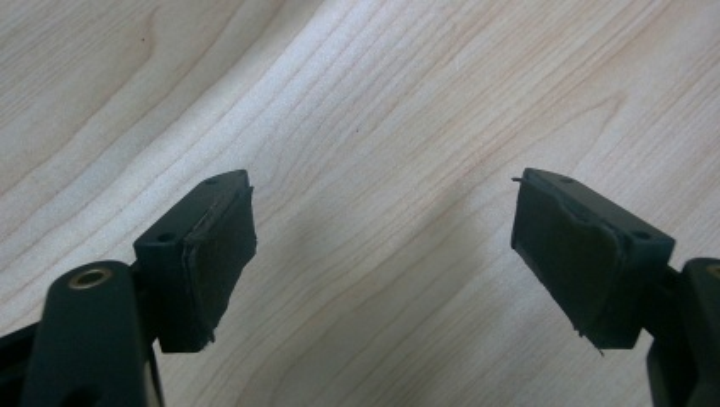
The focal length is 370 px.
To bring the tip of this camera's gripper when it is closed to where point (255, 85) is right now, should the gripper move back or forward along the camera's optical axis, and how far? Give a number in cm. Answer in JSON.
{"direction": "forward", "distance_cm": 1.8}

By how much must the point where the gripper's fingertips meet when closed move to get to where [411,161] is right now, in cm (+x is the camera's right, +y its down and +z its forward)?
(1.2, -0.9, 1.4)

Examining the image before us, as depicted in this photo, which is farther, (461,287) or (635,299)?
(461,287)

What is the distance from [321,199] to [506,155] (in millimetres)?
63

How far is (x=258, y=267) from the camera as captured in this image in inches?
4.63

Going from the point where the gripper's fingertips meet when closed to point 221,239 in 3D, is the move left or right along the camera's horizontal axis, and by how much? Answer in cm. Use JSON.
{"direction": "left", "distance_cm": 3.5}

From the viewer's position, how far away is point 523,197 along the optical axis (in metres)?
0.10

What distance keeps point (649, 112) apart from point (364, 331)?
0.12 m

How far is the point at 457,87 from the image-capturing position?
0.410ft

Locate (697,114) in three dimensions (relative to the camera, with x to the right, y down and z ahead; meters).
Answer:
(0.114, -0.030, 0.124)

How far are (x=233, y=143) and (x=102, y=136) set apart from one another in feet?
0.15

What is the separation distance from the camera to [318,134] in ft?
0.40

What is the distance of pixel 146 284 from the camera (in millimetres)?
70

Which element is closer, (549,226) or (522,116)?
(549,226)

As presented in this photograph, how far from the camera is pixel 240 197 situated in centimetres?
9.2

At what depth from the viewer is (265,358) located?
0.11 m

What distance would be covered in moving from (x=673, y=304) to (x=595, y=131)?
7.6 cm

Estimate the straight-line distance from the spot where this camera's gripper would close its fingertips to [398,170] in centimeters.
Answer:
1.7

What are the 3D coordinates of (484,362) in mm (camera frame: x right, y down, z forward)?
(39, 49, 114)

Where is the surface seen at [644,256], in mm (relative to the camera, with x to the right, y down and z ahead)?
(52, 10, 66)

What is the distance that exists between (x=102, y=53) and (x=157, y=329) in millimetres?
107

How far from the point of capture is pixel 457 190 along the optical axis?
121 millimetres

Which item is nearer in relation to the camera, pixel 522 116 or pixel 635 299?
pixel 635 299

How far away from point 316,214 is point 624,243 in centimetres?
8.2

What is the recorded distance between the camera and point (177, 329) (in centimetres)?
7.3
